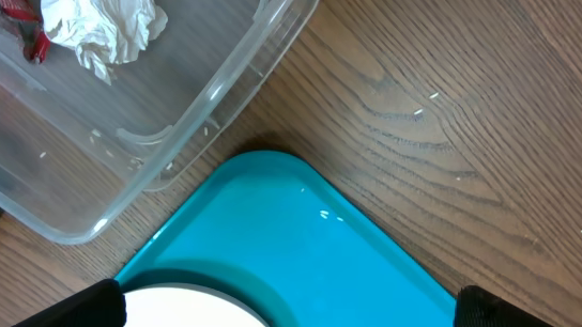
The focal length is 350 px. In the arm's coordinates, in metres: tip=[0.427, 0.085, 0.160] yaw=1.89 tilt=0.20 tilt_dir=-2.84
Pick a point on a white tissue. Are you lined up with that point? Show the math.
White tissue: pixel (103, 18)
Where the gripper would land: (290, 167)
Error right in the image: about -0.102 m
Error up in the image: about 0.092 m
Image right, in the arm's axes = (cos(yaw), sin(yaw)) = (cos(1.89), sin(1.89)) = (-0.314, 0.949)
Image up, in the arm's axes = (-sin(yaw), cos(yaw)) = (-0.949, -0.314)
Move = error right * image right + error up * image up = -0.102 * (-0.314, 0.949) + 0.092 * (-0.949, -0.314) = (-0.055, -0.126) m
Target = tip + move = (0.427, 0.085) + (-0.055, -0.126) = (0.372, -0.041) m
Length of the move = sqrt((-0.055)^2 + (-0.126)^2) = 0.137 m
Lined up (within 0.02 m)? 0.137 >= 0.02, so no
